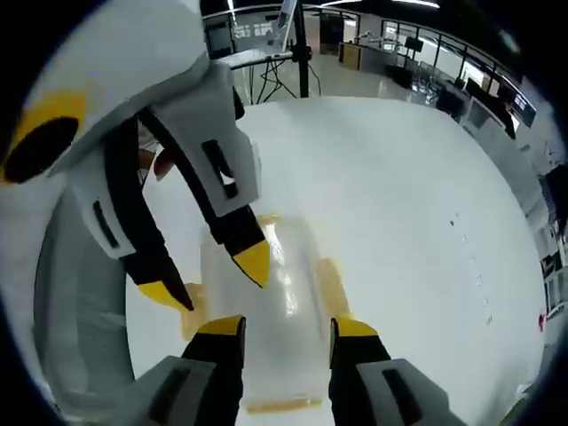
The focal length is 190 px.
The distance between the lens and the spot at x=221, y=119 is 6.1 centimetres.
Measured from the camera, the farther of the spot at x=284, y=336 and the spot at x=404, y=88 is the spot at x=404, y=88.
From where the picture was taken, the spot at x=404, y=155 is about 32.8 centimetres away.
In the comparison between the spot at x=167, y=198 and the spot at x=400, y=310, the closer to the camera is the spot at x=400, y=310.
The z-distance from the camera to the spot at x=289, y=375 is 16.5 centimetres.
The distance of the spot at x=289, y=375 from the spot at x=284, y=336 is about 5.1 centimetres.
